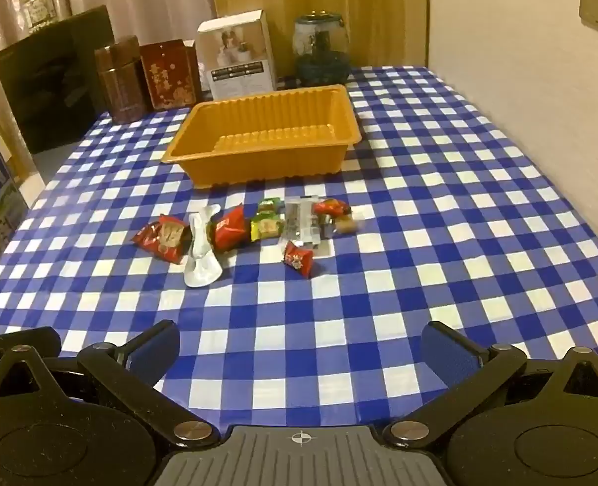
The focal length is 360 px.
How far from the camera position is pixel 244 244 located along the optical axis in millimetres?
429

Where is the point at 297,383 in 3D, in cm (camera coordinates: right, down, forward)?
(-0.1, 11.7, 29.5)

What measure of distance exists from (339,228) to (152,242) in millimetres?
221

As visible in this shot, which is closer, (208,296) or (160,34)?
(208,296)

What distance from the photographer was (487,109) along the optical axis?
2.004ft

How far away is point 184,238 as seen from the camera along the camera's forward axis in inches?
17.36

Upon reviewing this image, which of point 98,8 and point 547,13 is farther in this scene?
point 98,8

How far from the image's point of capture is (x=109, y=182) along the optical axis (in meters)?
0.575

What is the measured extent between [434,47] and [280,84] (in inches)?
15.54

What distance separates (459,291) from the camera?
344 millimetres

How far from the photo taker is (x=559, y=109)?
1.323ft

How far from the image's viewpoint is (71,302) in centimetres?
38.2

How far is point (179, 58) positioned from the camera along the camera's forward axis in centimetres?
69.5

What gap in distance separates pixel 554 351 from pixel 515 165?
1.060ft

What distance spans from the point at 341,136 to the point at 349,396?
39.3 centimetres

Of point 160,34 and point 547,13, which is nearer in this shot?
point 547,13

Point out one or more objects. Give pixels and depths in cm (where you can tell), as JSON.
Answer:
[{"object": "small red candy", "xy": [298, 259], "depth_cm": 37.7}, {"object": "clear dark-striped packet", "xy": [302, 222]}, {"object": "empty orange plastic tray", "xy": [267, 163], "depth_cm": 49.6}]

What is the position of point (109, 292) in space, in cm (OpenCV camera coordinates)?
(-22.2, 5.9, 39.2)
